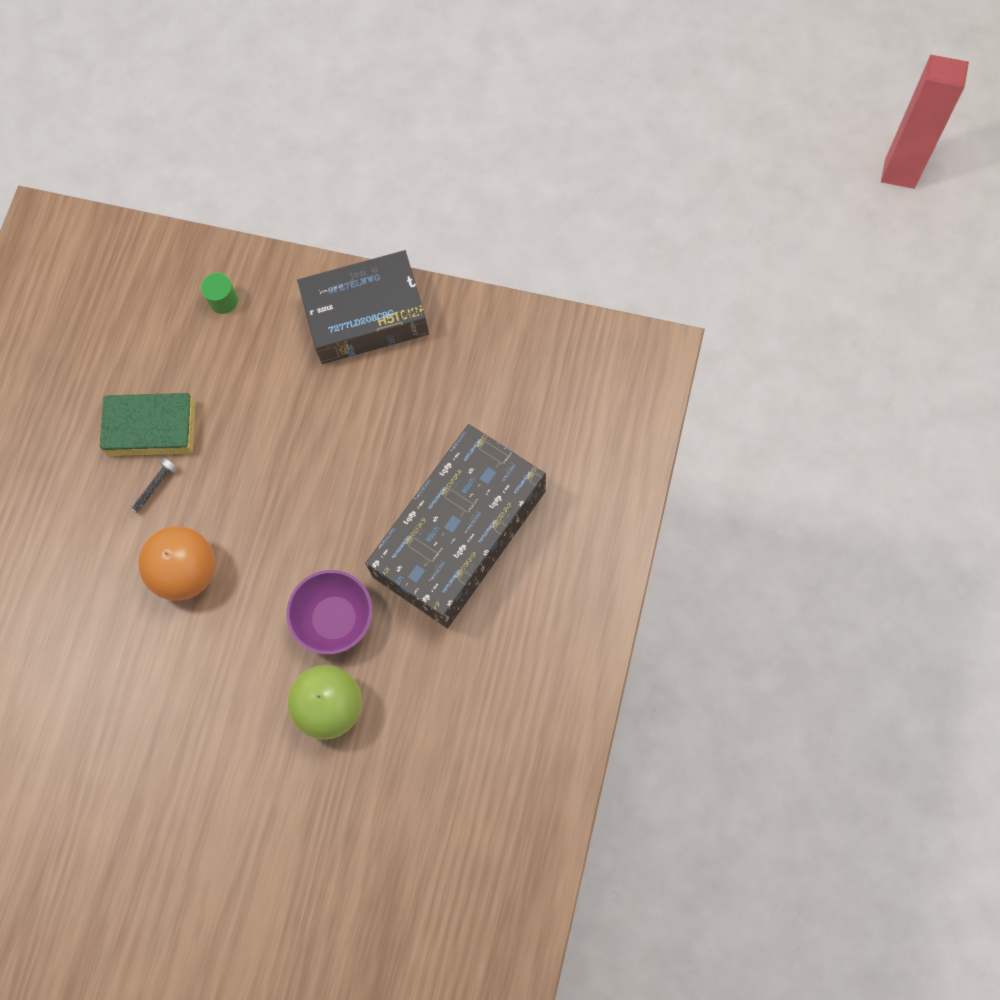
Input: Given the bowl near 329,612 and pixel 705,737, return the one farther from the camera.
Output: pixel 705,737
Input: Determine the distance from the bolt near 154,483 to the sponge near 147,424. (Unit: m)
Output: around 0.06 m
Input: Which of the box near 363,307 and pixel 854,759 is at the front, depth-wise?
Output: the box near 363,307
